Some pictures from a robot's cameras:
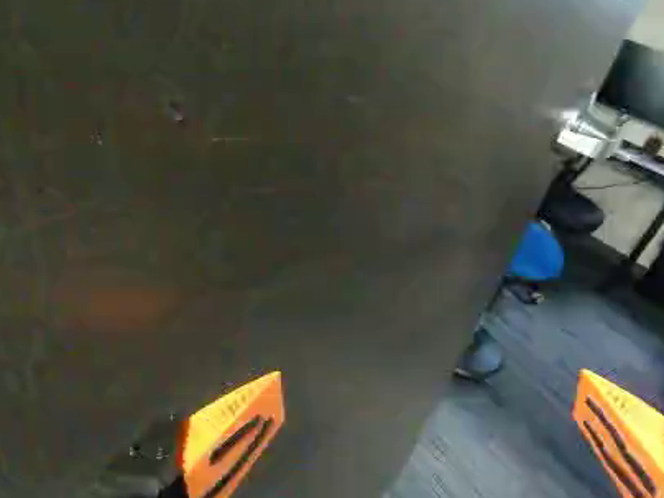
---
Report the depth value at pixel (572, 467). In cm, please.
about 108.3 centimeters
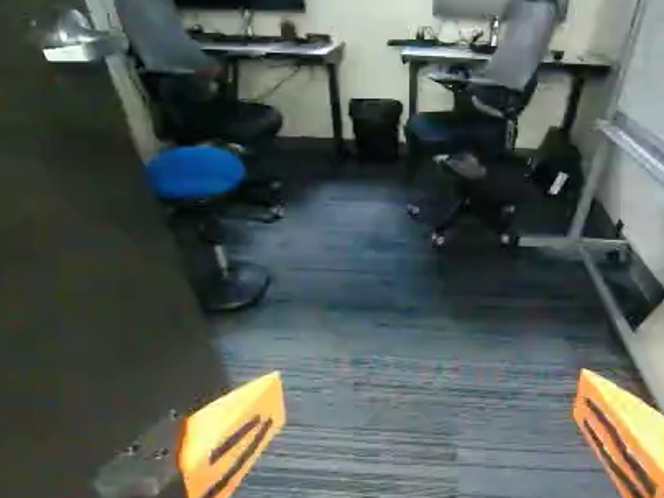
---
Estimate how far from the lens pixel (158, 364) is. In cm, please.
about 89.7 centimeters
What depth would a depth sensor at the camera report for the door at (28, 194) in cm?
about 62.1 centimeters
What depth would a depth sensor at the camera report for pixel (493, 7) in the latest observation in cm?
about 239.8 centimeters
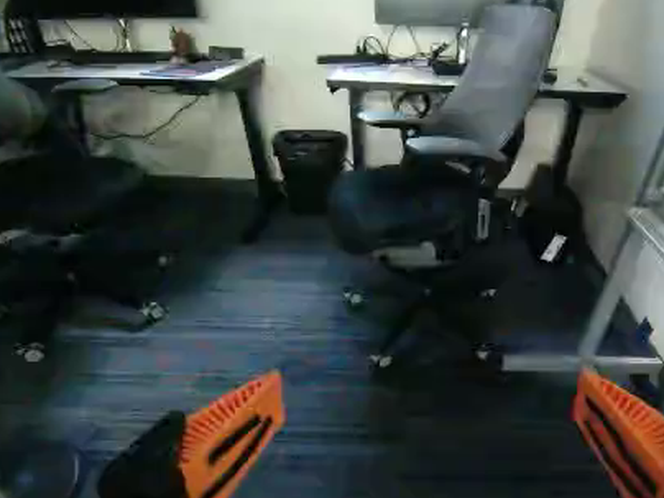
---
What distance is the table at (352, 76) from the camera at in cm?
about 168.6 centimeters
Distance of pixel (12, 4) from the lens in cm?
about 211.7 centimeters
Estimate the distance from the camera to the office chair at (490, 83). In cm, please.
about 108.0 centimeters
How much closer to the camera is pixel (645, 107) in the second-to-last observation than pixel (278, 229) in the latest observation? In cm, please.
100.4 centimeters
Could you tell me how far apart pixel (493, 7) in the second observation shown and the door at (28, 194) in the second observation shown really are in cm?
about 265.9 centimeters
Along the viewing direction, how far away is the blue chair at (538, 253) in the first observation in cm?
about 111.9 centimeters
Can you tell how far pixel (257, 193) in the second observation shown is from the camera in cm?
about 260.5 centimeters
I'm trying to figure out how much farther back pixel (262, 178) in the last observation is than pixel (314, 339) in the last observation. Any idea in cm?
about 87.2 centimeters
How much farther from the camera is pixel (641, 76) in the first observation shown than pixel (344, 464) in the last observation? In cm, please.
102.9 centimeters
